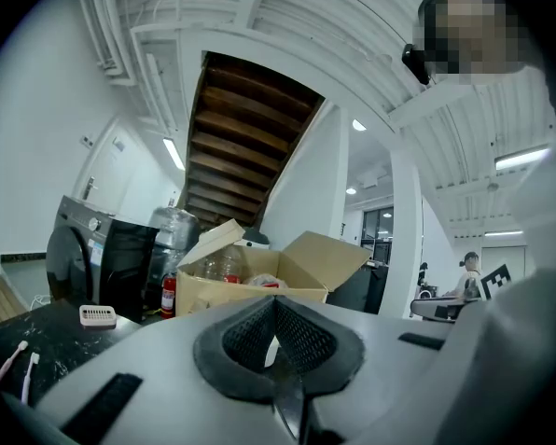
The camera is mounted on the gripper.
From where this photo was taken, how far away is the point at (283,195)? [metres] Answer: 1.91 m
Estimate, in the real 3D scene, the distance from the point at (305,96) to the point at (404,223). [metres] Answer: 1.62 m
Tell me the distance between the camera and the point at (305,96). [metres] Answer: 1.20 m
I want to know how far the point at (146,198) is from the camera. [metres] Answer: 2.50 m
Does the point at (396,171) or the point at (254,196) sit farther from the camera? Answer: the point at (254,196)
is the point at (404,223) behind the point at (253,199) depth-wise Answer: no
